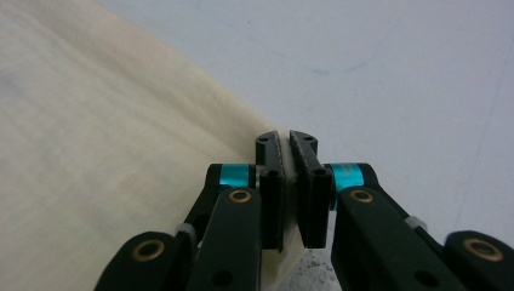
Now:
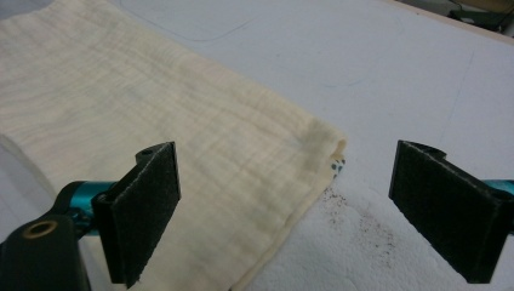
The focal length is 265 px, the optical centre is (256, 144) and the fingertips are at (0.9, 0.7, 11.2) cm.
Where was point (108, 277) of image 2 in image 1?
out of view
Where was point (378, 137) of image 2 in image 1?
[387, 157]
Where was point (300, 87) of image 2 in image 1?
[276, 73]
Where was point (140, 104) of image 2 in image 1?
[17, 104]
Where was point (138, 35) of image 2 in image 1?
out of view
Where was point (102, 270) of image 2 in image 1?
out of view
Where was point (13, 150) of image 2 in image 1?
out of view
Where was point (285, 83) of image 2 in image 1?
[255, 65]
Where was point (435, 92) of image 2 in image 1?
[468, 83]
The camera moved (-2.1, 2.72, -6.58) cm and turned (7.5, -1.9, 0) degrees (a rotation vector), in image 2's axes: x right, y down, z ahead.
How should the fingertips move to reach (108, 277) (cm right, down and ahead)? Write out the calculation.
Same point in image 1: out of view, so can't triangulate
Depth by eye ≈ 10.4 cm
Right of the camera = (x − centre x) × depth ÷ focal length = (108 − 256) × 10.4 ÷ 265 = -5.8 cm
Down from the camera = (y − centre y) × depth ÷ focal length = (277 − 144) × 10.4 ÷ 265 = 5.2 cm
Offset = (right, down, depth) − fingertips = (-5.8, 5.2, 10.4) − (0.9, 0.7, 11.2) = (-6.7, 4.5, -0.8) cm
Between the fingers? no
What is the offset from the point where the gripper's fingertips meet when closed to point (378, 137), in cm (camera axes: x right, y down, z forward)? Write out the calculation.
Same point in image 1: (387, 157)
Lens distortion: small
Without the rotation = (387, 157) rotated by (-7.5, 1.9, 0) degrees = (400, 193)
Disparity in y = 193 − 137 = 56 px
Pixels from centre = 193 − 144 = 49 px
Depth = (focal length × move down − pixels from centre × move ahead) ÷ disparity = (265 × 2.72 − 49 × (-6.58)) ÷ 56 = (720.8 − (-322.42)) ÷ 56 = 1043.22 ÷ 56 = 18.6 cm
Right of the camera = (x − centre x) × depth ÷ focal length = (378 − 256) × 18.6 ÷ 265 = 8.6 cm
Down from the camera = (y − centre y) × depth ÷ focal length = (137 − 144) × 18.6 ÷ 265 = -0.5 cm
Offset = (right, down, depth) − fingertips = (8.6, -0.5, 18.6) − (0.9, 0.7, 11.2) = (7.7, -1.2, 7.4) cm
Between the fingers? no
